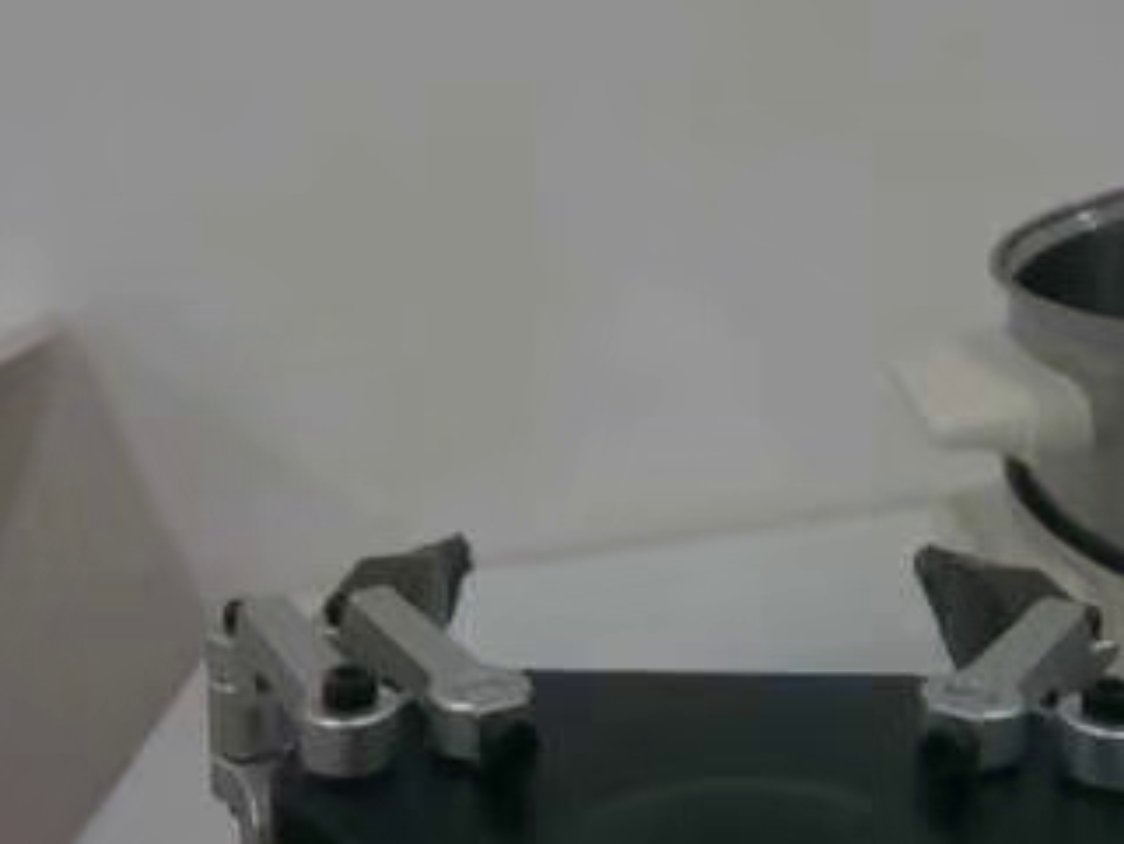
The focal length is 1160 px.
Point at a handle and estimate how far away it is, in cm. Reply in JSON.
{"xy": [992, 400], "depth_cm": 34.2}
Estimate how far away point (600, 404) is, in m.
0.707
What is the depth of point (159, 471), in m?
0.718
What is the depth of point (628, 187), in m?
0.676
